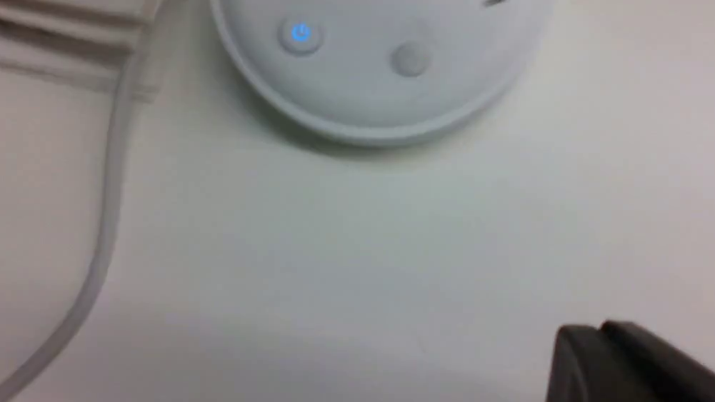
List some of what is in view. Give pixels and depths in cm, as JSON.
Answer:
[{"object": "blue-lit button", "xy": [300, 34], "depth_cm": 24.5}]

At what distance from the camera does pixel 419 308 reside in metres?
0.262

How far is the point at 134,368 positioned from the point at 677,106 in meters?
0.247

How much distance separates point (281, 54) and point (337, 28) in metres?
0.023

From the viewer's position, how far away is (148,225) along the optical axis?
277mm

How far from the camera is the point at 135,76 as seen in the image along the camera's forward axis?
0.276 metres

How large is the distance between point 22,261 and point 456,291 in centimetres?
18.5

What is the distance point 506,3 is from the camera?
24.2 centimetres

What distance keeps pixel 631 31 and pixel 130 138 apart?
0.708 feet

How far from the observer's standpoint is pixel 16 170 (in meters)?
0.285

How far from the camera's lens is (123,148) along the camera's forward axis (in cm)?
28.2

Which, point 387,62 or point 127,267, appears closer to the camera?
point 387,62

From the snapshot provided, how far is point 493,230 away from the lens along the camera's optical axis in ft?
0.863

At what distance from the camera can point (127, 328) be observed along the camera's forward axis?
272 mm

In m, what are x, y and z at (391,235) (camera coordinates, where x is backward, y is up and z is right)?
(-0.267, -0.014, 0.014)

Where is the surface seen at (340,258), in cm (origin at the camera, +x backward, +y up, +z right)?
(-26.7, -2.4, -0.7)
